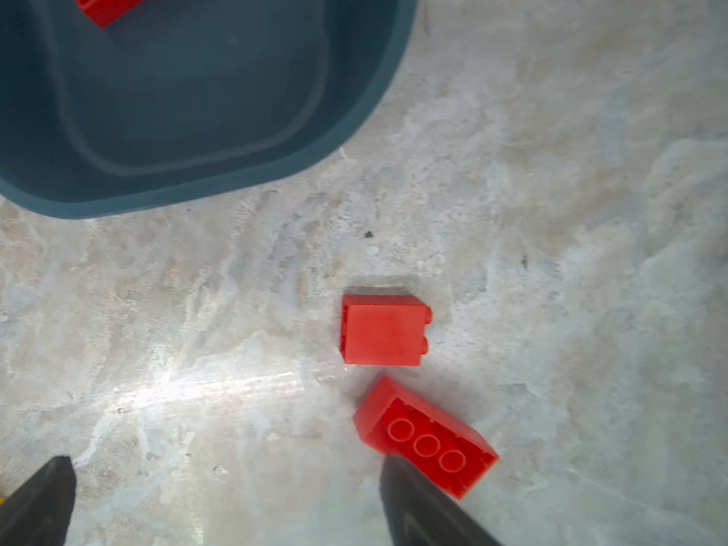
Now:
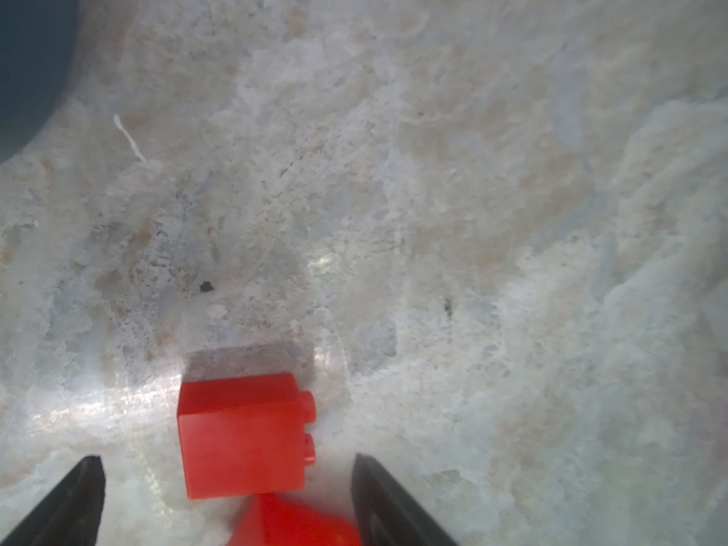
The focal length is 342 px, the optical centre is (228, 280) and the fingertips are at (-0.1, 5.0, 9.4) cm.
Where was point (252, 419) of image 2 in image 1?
[392, 312]
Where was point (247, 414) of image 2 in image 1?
[391, 309]
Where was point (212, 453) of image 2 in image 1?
[364, 332]
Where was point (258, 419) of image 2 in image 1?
[397, 314]
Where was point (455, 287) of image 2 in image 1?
[530, 249]
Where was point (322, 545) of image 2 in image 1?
[429, 407]
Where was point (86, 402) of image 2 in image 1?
[282, 301]
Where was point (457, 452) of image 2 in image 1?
[525, 369]
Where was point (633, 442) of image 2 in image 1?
[667, 381]
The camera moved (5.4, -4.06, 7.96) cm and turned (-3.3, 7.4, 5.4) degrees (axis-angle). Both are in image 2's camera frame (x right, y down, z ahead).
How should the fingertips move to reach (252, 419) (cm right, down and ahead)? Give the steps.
Same point in image 1: (392, 312)
Lens distortion: small
Corrected for the turn = (392, 312) rotated by (3.3, -7.4, -5.4) degrees = (342, 278)
Disparity in y = 278 - 419 = -141 px
Pixels from centre = 278 - 280 = -2 px
Depth = (focal length · move down - pixels from centre · move ahead) / disparity = (342 · (-4.06) - (-2) · 7.96) / (-141) = (-1388.52 - (-15.92)) / (-141) = -1372.6 / (-141) = 9.7 cm
Right of the camera ≈ 0.7 cm
Down from the camera ≈ 3.7 cm
Offset = (right, down, depth) - fingertips = (0.7, 3.7, 9.7) - (-0.1, 5.0, 9.4) = (0.8, -1.3, 0.3) cm
Between the fingers? maybe
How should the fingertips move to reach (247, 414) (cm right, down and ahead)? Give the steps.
Same point in image 1: (391, 309)
Lens distortion: small
Corrected for the turn = (391, 309) rotated by (3.3, -7.4, -5.4) degrees = (340, 276)
Disparity in y = 276 - 414 = -138 px
Pixels from centre = 276 - 280 = -4 px
Depth = (focal length · move down - pixels from centre · move ahead) / disparity = (342 · (-4.06) - (-4) · 7.96) / (-138) = (-1388.52 - (-31.84)) / (-138) = -1356.68 / (-138) = 9.8 cm
Right of the camera ≈ 0.6 cm
Down from the camera ≈ 3.6 cm
Offset = (right, down, depth) - fingertips = (0.6, 3.6, 9.8) - (-0.1, 5.0, 9.4) = (0.7, -1.4, 0.4) cm
Between the fingers? maybe
